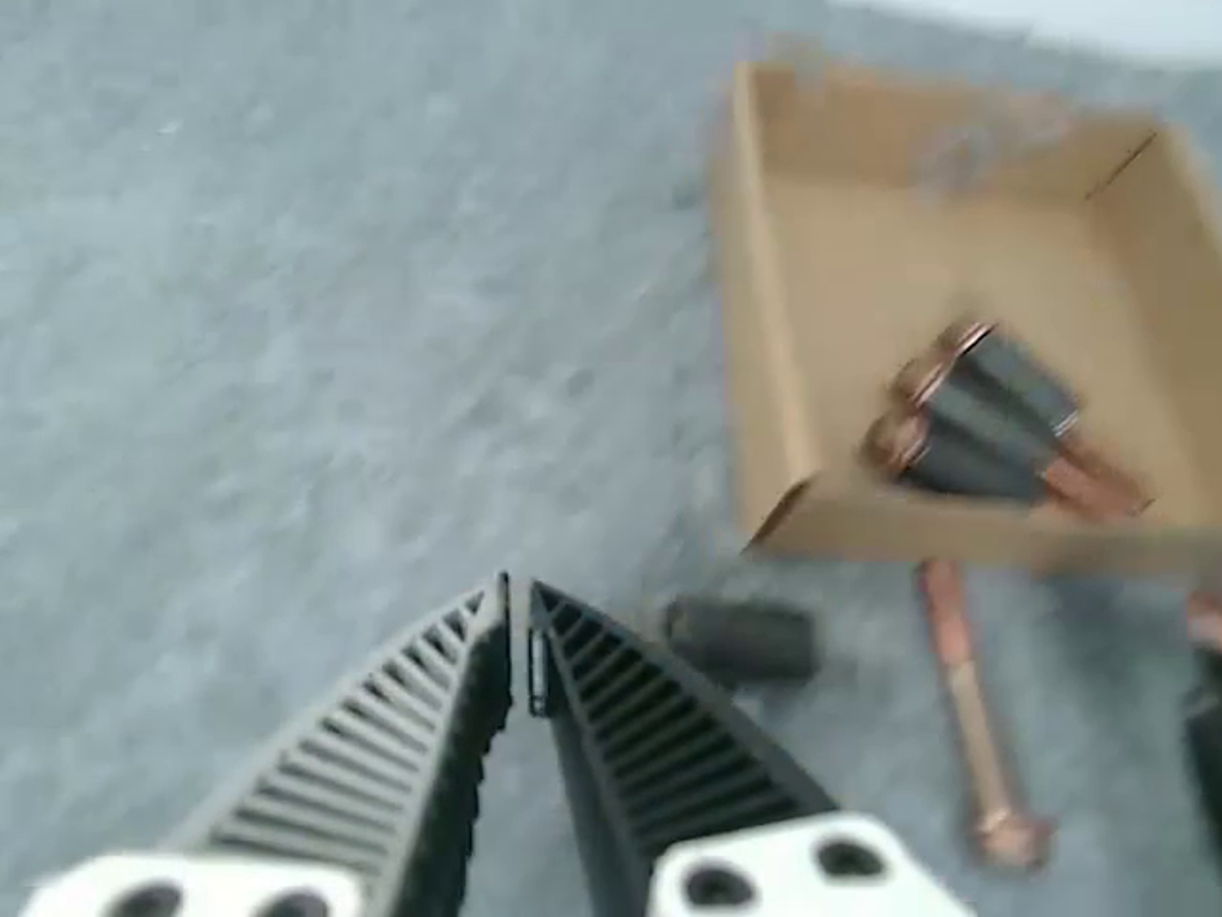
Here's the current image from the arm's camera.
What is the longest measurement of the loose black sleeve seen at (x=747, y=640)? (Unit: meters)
0.030m
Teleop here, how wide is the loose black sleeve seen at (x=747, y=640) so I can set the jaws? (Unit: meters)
0.016m
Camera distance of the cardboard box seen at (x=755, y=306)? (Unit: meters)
0.199m
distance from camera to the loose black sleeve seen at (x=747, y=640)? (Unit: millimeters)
173mm
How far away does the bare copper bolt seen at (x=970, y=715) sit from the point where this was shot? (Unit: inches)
7.3in
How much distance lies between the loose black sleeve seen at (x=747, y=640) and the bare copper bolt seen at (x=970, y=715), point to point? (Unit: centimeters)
5.5cm
